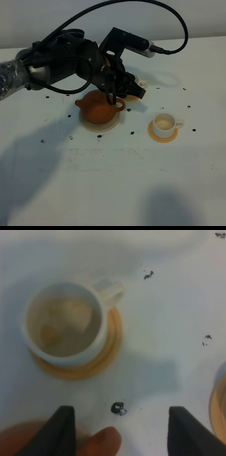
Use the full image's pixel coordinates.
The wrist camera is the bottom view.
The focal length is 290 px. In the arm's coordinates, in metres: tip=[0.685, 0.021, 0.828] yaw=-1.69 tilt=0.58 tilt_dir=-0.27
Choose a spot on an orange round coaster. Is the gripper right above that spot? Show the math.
Orange round coaster: at (111, 339)
Spot straight below the gripper: (110, 406)
Error right in the picture ≈ 0.001 m
Error up in the picture ≈ 0.049 m
Picture right, in the arm's axes = (cos(yaw), sin(yaw)) = (cos(-1.69), sin(-1.69)) = (-0.119, -0.993)
Picture up, in the arm's axes = (-sin(yaw), cos(yaw)) = (0.993, -0.119)
Move = error right × picture right + error up × picture up = 0.001 × (-0.119, -0.993) + 0.049 × (0.993, -0.119) = (0.049, -0.007) m
Goal = tip + move = (0.685, 0.021) + (0.049, -0.007) = (0.734, 0.014) m
Distance to move = √(0.049² + (-0.007)²) = 0.049 m
Lined up (within 0.02 m)? 0.049 ≥ 0.02, so no
